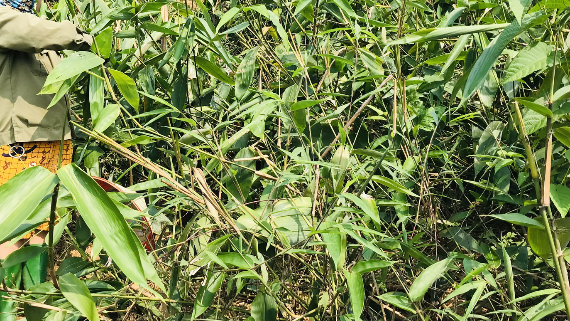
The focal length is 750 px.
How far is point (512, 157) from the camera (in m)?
2.70
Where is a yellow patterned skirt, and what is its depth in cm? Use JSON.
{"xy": [28, 159], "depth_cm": 354.1}
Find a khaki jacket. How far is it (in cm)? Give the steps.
Pixel: (24, 75)
Edge pixels: (22, 141), (24, 13)
Size in pixels = √((24 - 22)² + (141 - 13)²) = 128 px
Real size ≈ 59.0 cm
Depth = focal length × real size / size in pixels = 750 × 59.0 / 128 = 345.7 cm
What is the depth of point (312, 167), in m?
2.68
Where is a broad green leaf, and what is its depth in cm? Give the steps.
Pixel: (108, 226)
Edge pixels: (65, 166), (160, 287)
Size in pixels = √((160 - 65)² + (287 - 166)²) = 154 px
Real size ≈ 34.5 cm
Depth = focal length × real size / size in pixels = 750 × 34.5 / 154 = 168.0 cm
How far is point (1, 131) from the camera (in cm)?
347.6
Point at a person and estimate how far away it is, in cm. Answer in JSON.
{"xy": [19, 94], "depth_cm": 346.5}
